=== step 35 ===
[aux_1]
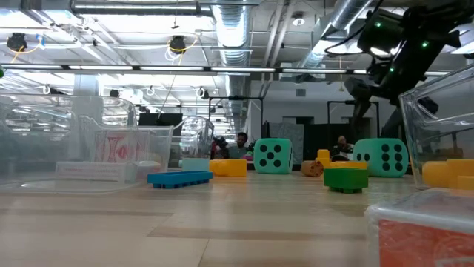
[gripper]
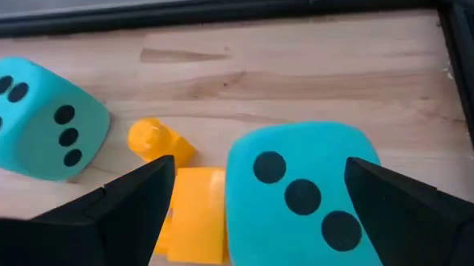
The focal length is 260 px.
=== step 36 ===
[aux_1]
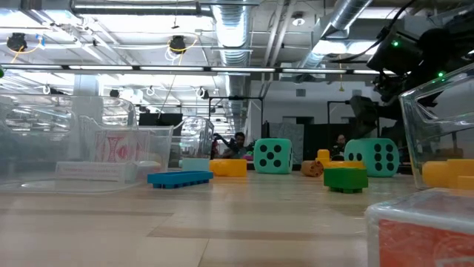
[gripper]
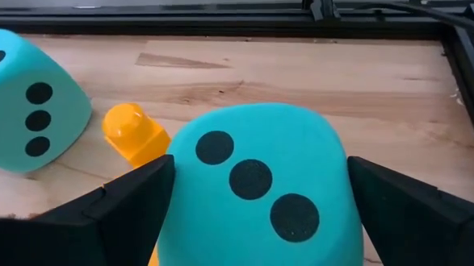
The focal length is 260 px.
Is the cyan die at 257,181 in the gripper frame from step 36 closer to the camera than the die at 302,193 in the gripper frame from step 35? Yep.
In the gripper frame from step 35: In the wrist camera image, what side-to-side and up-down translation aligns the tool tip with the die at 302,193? Right 2.1 cm, down 2.1 cm.
